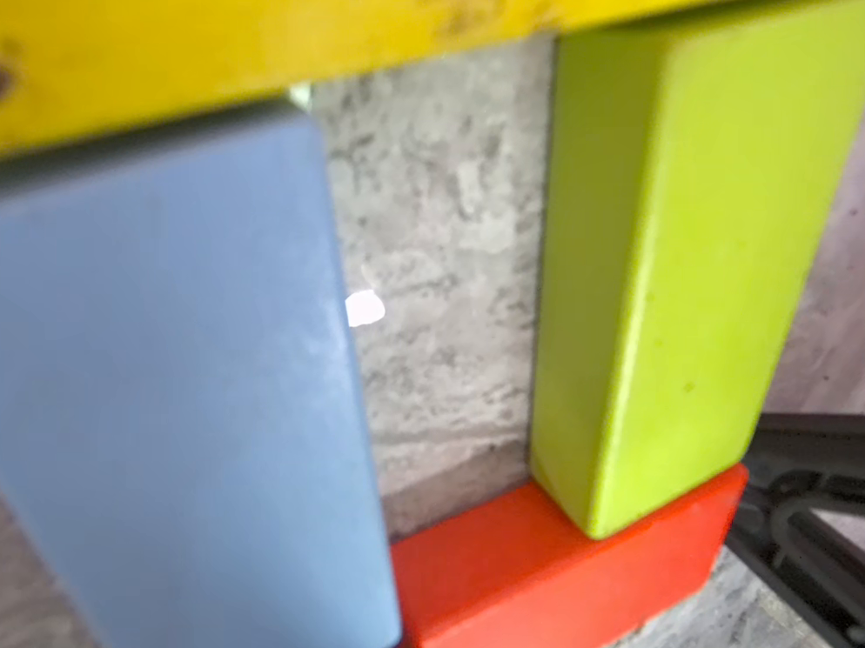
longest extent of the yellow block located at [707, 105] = 6.0cm
